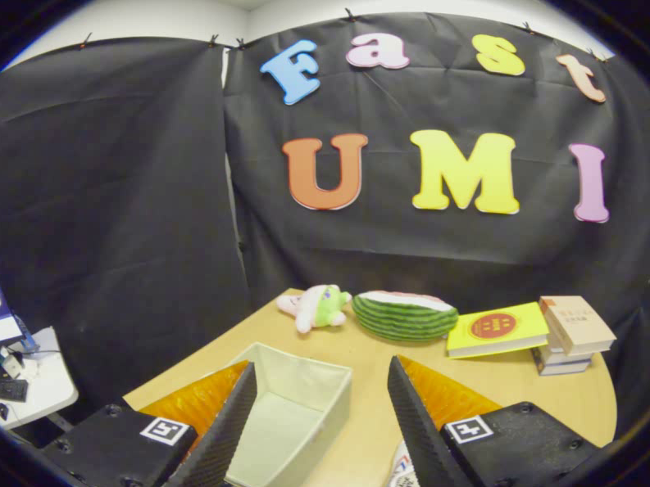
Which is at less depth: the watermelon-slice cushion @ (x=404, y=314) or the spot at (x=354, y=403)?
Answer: the spot at (x=354, y=403)
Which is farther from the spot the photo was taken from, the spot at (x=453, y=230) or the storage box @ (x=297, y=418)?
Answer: the spot at (x=453, y=230)
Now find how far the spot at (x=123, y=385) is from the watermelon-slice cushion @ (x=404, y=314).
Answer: roughly 113.5 centimeters
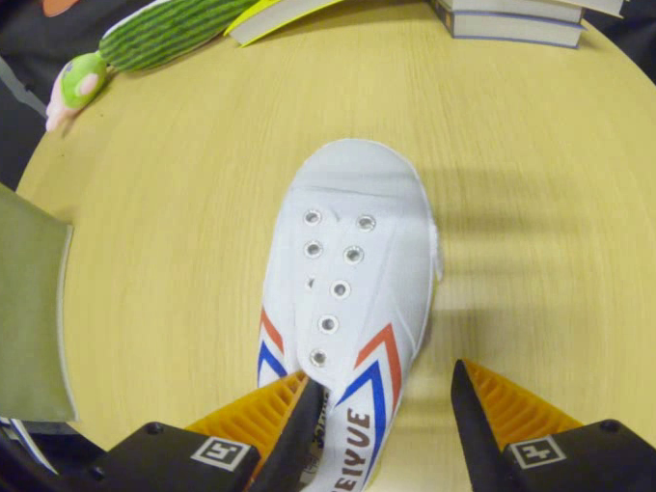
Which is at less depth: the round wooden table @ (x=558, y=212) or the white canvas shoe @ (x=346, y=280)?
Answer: the white canvas shoe
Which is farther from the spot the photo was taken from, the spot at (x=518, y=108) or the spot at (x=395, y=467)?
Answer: the spot at (x=518, y=108)
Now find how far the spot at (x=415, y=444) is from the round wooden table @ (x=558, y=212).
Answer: roughly 18.8 centimeters
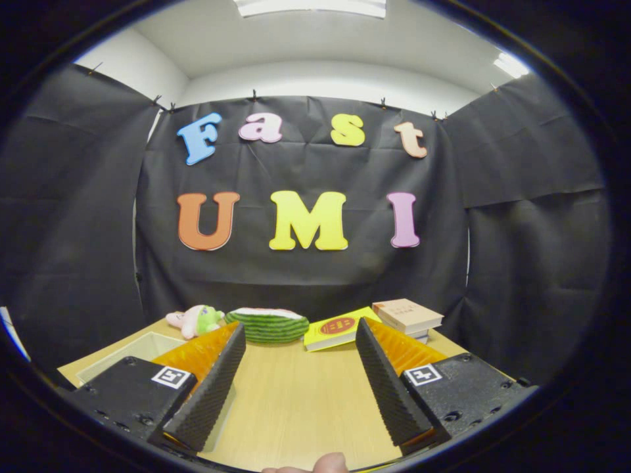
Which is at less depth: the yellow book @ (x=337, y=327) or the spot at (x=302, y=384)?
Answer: the spot at (x=302, y=384)
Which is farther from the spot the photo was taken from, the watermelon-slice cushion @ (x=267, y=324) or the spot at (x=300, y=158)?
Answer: the spot at (x=300, y=158)
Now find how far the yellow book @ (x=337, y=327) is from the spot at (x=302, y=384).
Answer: roughly 27.2 centimeters
